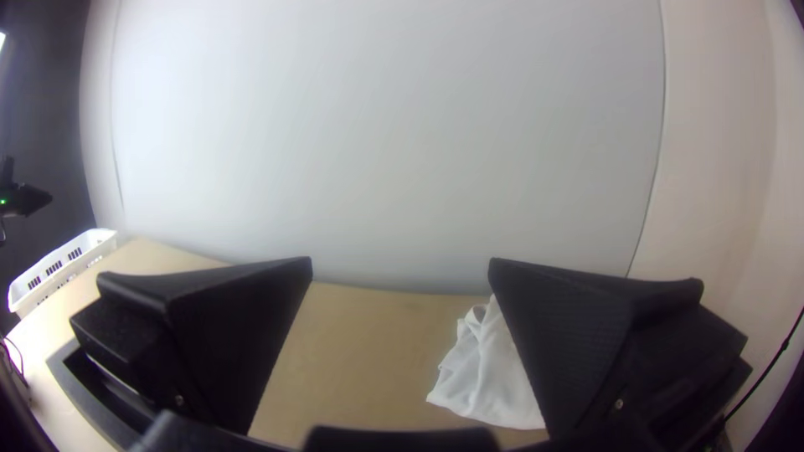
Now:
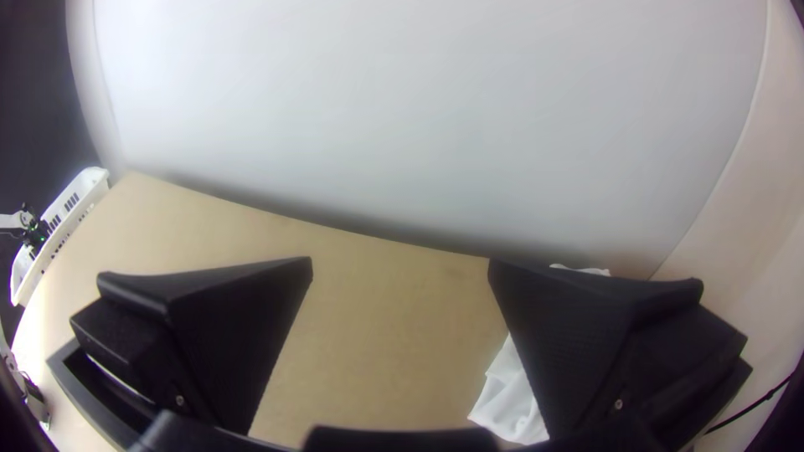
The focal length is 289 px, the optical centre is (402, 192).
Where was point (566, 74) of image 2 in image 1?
[478, 143]
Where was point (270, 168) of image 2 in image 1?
[264, 242]
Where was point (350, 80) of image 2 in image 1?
[324, 169]
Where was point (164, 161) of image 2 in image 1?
[168, 236]
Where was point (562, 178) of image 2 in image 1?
[495, 226]
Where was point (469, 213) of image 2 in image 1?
[425, 268]
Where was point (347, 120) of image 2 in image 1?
[324, 199]
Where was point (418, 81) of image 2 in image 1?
[372, 166]
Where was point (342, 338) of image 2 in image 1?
[320, 349]
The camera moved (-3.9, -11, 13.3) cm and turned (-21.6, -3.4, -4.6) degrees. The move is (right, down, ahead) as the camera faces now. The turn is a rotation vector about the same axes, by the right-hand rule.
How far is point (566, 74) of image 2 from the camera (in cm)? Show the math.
Same point in image 1: (478, 143)
Lens distortion: too large to triangulate
Depth ≈ 34.6 cm
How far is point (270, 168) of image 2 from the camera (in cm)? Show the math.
Same point in image 1: (264, 242)
Lens distortion: too large to triangulate
Depth ≈ 57.0 cm
